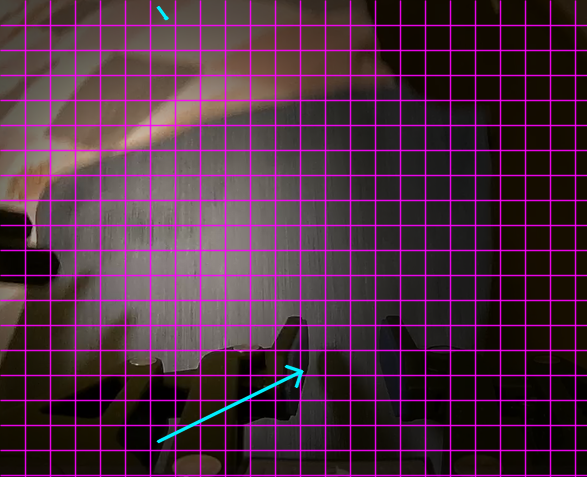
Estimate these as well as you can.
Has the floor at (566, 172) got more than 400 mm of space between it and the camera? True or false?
true
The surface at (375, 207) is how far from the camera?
196 mm
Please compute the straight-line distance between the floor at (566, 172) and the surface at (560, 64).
435 mm
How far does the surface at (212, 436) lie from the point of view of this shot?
67 mm
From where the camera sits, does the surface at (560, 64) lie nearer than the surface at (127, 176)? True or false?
false
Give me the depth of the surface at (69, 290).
224 mm
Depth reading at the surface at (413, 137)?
207 mm
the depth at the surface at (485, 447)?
60 mm
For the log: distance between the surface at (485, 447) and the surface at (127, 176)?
239 mm
